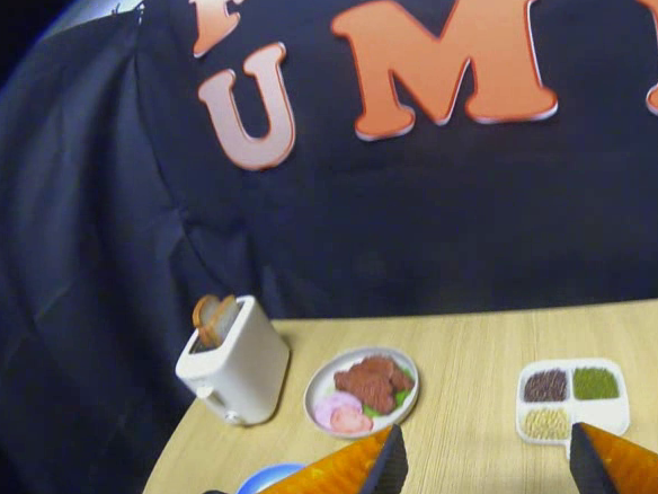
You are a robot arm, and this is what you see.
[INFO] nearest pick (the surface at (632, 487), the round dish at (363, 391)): surface at (632, 487)
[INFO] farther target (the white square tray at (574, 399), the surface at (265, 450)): surface at (265, 450)
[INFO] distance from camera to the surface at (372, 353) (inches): 25.5
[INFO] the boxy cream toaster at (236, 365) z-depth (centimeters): 57.1
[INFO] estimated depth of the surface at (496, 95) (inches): 20.2
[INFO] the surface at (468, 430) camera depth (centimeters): 41.6
